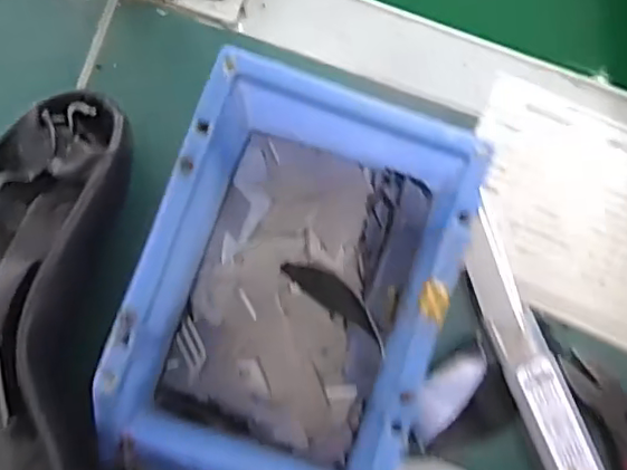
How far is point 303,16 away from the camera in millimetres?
348

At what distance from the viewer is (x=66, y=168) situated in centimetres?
29.4

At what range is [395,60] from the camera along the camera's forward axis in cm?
34.6

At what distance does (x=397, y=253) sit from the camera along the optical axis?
1.040 ft

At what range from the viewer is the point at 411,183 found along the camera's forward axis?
1.052 ft

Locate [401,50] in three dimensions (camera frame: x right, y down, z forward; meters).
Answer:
(0.047, -0.096, 0.347)

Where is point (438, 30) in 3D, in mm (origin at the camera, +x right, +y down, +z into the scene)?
(66, -107, 347)

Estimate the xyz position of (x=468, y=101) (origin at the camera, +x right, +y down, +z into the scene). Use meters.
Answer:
(0.082, -0.070, 0.342)

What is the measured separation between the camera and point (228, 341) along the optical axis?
315 millimetres

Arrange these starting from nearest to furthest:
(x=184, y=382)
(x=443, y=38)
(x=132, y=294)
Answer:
(x=132, y=294) < (x=184, y=382) < (x=443, y=38)

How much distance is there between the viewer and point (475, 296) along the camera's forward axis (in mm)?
323

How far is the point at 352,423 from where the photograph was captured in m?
0.309

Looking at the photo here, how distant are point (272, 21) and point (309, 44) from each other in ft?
0.071

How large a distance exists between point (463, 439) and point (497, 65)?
7.65 inches

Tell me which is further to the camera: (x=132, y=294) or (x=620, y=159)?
(x=620, y=159)

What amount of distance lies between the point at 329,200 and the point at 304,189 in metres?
0.013

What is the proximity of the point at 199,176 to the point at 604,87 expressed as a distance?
0.729ft

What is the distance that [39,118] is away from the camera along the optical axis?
0.297 metres

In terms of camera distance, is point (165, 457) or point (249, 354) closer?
point (165, 457)

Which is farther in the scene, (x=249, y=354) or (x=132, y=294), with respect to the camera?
(x=249, y=354)

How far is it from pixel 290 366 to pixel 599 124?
8.05 inches

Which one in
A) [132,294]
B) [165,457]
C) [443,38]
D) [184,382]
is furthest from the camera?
[443,38]

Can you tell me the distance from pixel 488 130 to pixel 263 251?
0.133m
